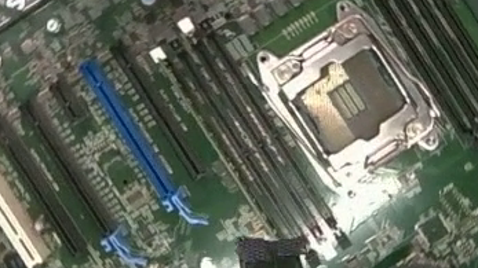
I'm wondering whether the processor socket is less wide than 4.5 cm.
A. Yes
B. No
B. No
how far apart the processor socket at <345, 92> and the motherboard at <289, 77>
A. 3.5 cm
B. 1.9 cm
A. 3.5 cm
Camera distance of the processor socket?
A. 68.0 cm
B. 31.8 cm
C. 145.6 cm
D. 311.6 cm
B. 31.8 cm
